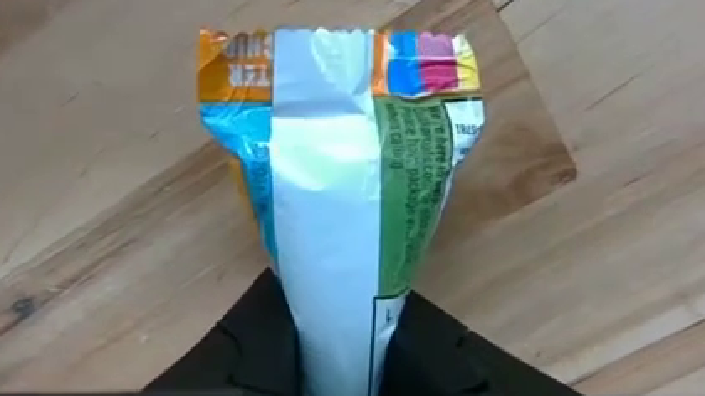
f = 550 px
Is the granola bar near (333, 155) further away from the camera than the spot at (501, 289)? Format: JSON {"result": false}
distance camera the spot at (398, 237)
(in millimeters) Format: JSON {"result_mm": 73}
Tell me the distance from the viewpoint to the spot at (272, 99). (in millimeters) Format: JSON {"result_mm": 71}
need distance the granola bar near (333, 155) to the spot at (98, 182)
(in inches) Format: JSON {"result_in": 2.0}
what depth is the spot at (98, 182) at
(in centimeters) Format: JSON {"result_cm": 9.5}
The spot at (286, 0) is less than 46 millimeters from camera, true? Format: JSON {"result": false}
